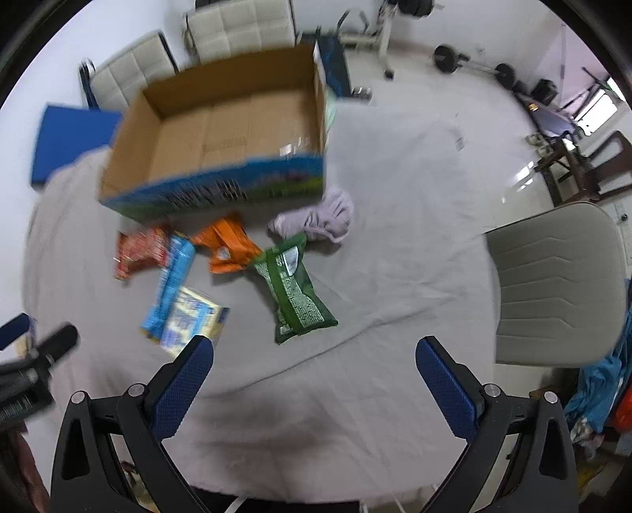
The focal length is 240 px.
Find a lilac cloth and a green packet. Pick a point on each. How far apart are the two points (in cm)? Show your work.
Lilac cloth: at (320, 219), depth ≈ 28.0 cm
Green packet: at (294, 290), depth ≈ 26.4 cm
Gap in the image plane ≈ 8.5 cm
Depth gap = 28.0 − 26.4 = 1.6 cm
Straight-line distance = √(gap in the image plane² + depth gap²) = √(8.5² + 1.6²) = 8.6 cm
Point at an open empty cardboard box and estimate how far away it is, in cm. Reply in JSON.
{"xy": [224, 130], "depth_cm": 35.1}
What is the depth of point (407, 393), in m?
0.274
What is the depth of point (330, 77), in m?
1.070
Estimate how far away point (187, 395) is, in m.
0.082
